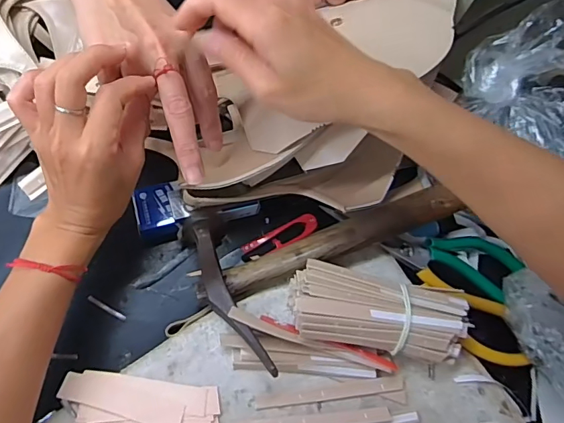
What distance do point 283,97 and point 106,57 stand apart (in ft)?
0.371

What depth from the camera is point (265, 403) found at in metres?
0.337

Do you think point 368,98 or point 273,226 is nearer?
point 368,98

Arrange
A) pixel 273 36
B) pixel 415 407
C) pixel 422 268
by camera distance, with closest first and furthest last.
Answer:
pixel 273 36 → pixel 415 407 → pixel 422 268

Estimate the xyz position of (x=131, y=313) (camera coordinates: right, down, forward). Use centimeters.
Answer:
(-12.4, 8.4, 36.9)

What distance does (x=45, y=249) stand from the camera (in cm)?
29.7

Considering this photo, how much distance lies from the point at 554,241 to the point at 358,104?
13.0 cm

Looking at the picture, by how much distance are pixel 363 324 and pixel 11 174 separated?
0.320 m

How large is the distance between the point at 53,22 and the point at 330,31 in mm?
247

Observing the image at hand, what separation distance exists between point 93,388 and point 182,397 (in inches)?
2.53

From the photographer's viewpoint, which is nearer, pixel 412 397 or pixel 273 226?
pixel 412 397

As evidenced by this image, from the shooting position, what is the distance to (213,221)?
37.8 centimetres

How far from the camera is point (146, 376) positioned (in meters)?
0.329

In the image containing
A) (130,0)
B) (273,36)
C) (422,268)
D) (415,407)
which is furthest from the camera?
(422,268)

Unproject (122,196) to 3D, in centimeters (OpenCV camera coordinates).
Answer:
(-11.2, -1.0, 31.3)

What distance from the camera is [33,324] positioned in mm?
271

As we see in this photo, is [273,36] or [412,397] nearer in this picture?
[273,36]

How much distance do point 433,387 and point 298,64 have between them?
0.254 meters

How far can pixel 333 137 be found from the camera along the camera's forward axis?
1.236ft

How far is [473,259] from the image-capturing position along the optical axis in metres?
0.433

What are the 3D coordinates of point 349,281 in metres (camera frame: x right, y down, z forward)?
(0.047, 0.050, 0.345)

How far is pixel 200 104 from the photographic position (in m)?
0.337

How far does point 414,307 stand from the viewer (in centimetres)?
33.8
